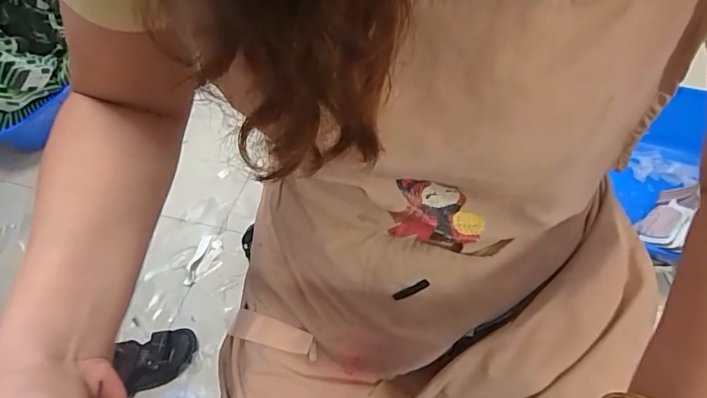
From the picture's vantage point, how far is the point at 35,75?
1.270 m

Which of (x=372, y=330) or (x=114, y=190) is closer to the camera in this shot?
(x=114, y=190)

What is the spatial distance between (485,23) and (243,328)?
0.375 meters

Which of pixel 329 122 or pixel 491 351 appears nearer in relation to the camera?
pixel 329 122

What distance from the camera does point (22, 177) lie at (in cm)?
142.0

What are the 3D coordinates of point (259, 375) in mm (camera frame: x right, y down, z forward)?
(-86, 161, 405)

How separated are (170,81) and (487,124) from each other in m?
0.249

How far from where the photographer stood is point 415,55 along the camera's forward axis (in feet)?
0.660

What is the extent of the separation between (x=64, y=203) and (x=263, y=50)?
0.528 ft

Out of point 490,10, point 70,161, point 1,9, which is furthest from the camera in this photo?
point 1,9

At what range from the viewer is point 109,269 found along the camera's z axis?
261mm

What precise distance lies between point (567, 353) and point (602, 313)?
4.7 cm

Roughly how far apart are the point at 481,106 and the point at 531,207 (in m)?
0.093

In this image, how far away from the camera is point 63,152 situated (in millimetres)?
289

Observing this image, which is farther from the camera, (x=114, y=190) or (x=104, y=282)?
(x=114, y=190)

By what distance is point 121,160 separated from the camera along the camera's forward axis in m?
0.299

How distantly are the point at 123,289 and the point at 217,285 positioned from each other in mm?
900

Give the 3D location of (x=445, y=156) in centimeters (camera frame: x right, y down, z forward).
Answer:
(4.4, -2.0, 21.2)

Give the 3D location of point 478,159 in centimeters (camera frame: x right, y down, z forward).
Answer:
(5.8, -1.8, 20.6)

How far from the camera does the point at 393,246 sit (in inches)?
12.93

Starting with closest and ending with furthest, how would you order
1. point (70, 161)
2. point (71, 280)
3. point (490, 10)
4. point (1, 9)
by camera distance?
point (490, 10) → point (71, 280) → point (70, 161) → point (1, 9)

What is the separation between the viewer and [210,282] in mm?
1128

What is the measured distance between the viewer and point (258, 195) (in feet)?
4.253
